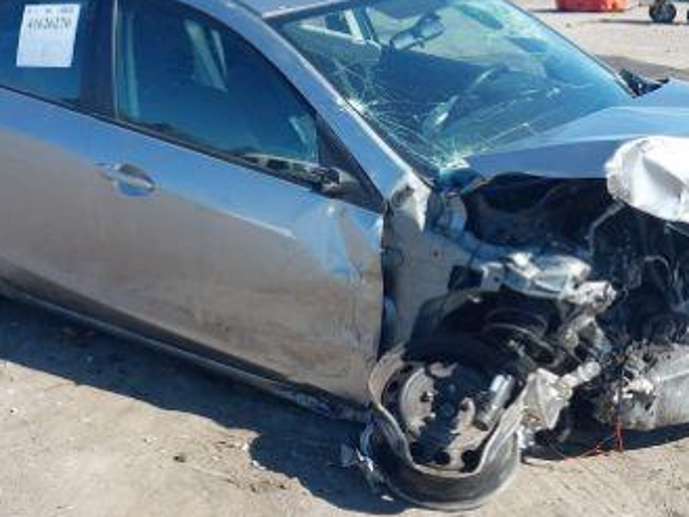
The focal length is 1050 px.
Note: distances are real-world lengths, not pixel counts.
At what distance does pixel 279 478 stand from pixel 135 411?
30.9 inches

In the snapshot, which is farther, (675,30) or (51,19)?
(675,30)

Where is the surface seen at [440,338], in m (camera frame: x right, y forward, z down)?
(0.31, 3.35, 0.25)

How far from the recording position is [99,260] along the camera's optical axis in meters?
4.10

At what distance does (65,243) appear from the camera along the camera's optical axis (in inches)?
165

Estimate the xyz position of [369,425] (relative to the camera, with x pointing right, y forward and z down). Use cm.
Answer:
(8, 348, 55)

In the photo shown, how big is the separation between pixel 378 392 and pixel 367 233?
0.51 meters

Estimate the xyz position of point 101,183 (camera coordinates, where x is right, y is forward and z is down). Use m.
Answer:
(-0.92, 3.98, -0.28)

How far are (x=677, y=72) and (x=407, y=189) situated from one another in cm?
1092

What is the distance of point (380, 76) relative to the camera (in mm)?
3824

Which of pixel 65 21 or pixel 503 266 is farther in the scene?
pixel 65 21

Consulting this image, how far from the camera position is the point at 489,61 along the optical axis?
4252 millimetres

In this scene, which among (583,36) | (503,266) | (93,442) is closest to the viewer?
(503,266)

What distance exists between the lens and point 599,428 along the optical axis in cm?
379

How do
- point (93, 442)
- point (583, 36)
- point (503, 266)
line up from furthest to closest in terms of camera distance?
point (583, 36) > point (93, 442) > point (503, 266)

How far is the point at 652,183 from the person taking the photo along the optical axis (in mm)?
3153

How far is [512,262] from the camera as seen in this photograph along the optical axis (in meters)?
3.20

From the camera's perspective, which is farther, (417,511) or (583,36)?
(583,36)

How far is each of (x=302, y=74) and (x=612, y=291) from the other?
4.14 feet

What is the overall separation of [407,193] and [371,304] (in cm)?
38

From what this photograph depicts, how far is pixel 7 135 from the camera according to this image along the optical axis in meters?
4.29

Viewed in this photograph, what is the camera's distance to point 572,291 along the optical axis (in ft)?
10.4

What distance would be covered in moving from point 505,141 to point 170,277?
1311 mm
